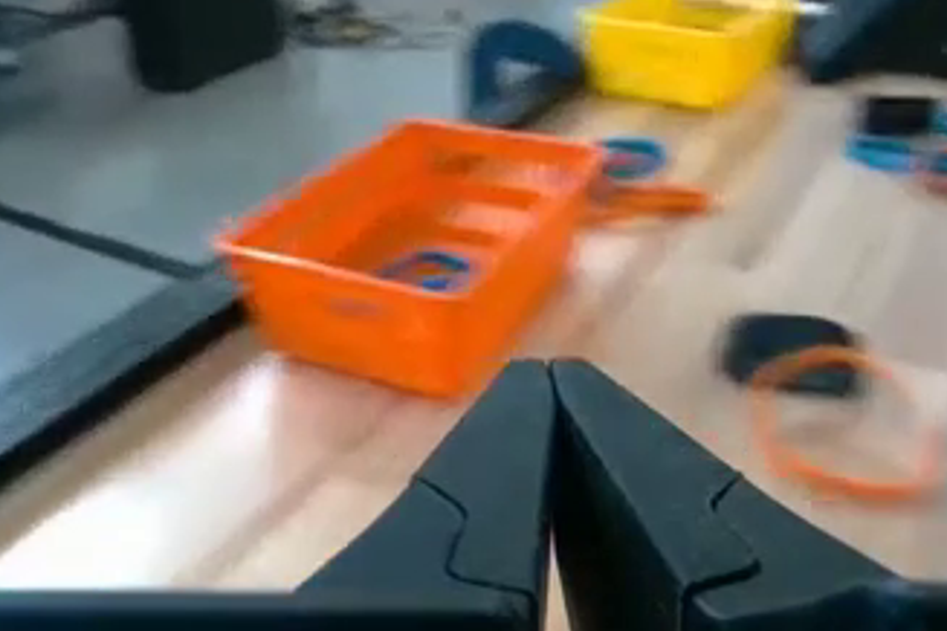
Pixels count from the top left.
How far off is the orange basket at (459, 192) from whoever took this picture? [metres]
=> 0.478m.
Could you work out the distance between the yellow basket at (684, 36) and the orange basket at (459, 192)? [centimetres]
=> About 22.7cm apart.
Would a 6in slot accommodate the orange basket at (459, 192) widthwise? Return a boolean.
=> True
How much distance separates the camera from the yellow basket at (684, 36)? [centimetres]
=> Approximately 61.3cm.
